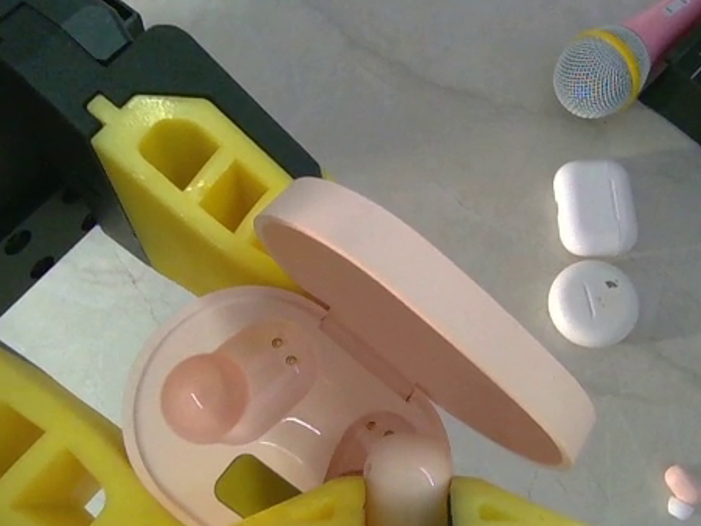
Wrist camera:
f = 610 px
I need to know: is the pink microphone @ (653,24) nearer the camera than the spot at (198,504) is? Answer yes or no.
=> No
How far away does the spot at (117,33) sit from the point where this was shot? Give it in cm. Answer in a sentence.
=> Along the camera's viewing axis, the spot at (117,33) is 10.2 cm out.
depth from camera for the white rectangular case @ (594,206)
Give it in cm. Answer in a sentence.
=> The camera sees the white rectangular case @ (594,206) at a depth of 34.2 cm.
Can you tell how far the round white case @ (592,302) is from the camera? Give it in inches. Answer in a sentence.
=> The round white case @ (592,302) lies at roughly 12.8 in from the camera.
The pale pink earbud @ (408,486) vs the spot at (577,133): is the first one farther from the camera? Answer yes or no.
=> No
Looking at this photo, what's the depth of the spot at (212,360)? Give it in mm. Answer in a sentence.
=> Relative to the camera, the spot at (212,360) sits at a depth of 96 mm.
